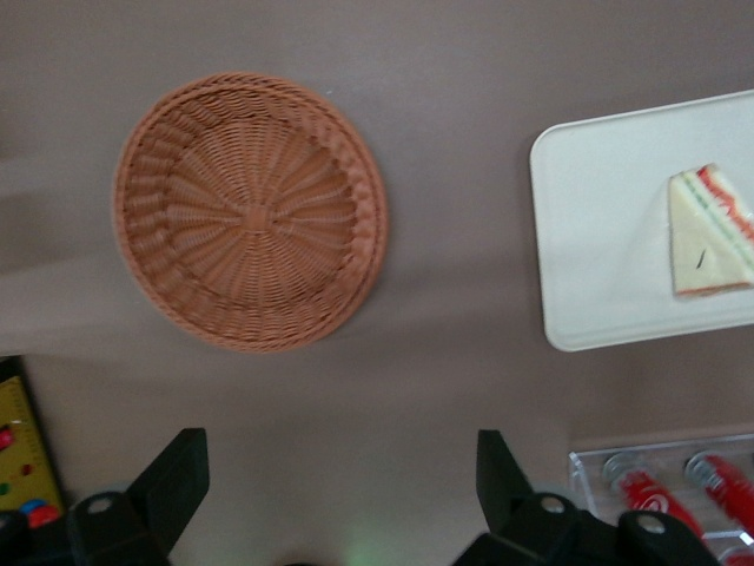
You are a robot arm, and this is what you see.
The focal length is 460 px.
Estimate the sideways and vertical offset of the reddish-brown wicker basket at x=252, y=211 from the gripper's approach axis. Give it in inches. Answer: Left: 5.2 inches; up: 3.1 inches.
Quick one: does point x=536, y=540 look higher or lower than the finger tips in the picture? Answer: Lower.
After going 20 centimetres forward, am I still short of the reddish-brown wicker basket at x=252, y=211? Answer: Yes.
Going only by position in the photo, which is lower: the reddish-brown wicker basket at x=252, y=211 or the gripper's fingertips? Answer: The gripper's fingertips.
